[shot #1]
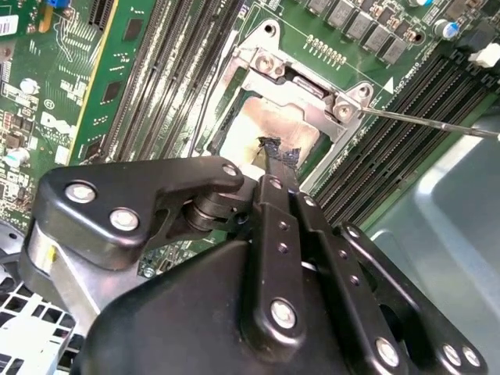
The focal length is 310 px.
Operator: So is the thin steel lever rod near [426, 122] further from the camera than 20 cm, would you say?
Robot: nope
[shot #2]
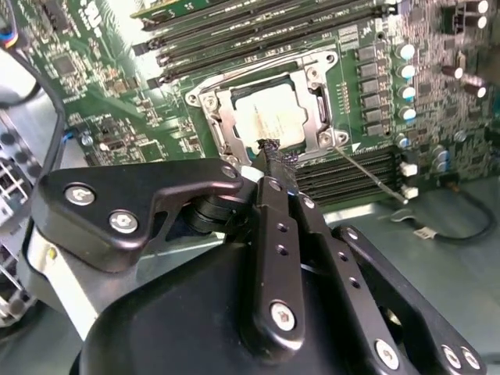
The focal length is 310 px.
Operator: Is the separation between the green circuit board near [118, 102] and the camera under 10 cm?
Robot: nope
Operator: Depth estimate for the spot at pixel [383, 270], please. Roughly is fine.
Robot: 10 cm
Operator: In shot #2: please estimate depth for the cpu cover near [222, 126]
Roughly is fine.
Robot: 22 cm
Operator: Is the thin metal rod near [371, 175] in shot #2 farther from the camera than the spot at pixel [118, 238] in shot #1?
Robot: yep
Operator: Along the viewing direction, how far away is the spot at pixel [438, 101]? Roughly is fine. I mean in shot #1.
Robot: 16 cm
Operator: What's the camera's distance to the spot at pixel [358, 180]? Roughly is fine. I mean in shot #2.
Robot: 24 cm
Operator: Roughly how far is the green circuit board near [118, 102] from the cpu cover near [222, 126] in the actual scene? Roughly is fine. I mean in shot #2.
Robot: 7 cm
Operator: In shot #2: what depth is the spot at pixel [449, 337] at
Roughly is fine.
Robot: 8 cm
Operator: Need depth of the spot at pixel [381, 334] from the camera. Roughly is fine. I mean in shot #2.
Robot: 7 cm
